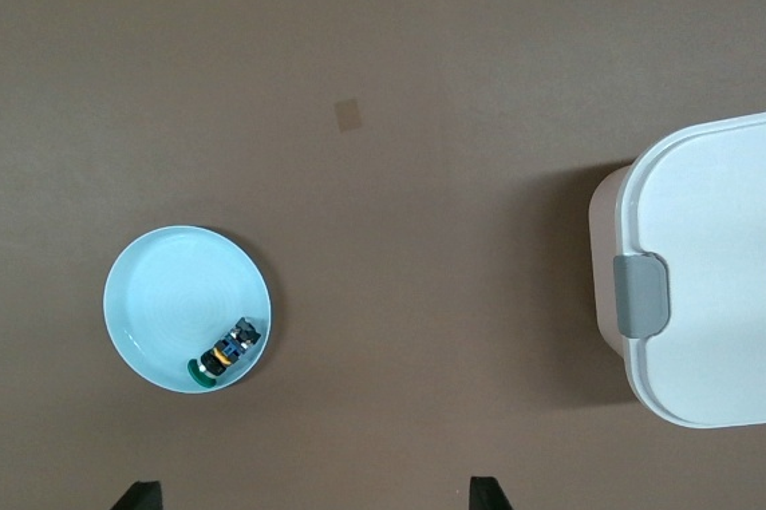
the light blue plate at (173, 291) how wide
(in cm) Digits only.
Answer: 18.3
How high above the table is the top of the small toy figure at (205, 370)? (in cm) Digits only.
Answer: 4.0
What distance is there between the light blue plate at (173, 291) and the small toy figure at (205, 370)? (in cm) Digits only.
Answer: 9.6
